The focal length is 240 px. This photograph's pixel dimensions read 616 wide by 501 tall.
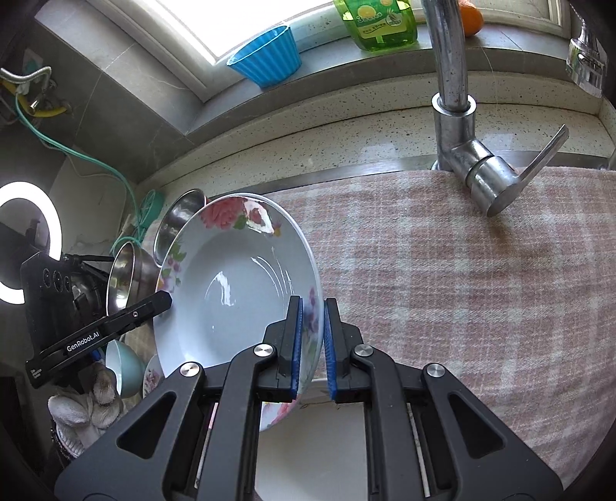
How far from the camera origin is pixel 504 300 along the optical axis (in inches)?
5.19

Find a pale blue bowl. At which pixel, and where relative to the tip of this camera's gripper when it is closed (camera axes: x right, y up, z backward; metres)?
(125, 366), offset (-0.289, -0.156, -0.122)

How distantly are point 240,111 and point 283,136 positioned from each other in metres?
0.09

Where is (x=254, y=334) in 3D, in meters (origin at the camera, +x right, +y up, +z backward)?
(-0.039, -0.065, -0.159)

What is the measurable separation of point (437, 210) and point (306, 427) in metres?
0.22

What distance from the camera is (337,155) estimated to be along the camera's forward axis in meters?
0.30

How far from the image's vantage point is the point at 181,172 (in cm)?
50.1

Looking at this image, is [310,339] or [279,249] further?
[279,249]

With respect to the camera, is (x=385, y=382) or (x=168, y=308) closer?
(x=385, y=382)

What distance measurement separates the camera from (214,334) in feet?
0.58

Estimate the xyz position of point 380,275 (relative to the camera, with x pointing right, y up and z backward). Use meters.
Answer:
(0.058, -0.026, -0.188)

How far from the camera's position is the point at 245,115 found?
13.71 inches

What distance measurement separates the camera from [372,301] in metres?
0.18

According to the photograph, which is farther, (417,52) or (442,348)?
(417,52)

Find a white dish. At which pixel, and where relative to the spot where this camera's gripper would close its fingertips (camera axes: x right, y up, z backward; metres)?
(312, 443), offset (0.002, -0.142, -0.027)

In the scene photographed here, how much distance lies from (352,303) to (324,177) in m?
0.17

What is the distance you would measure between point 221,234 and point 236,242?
0.02 meters

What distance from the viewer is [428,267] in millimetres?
172

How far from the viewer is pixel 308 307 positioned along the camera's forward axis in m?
0.12
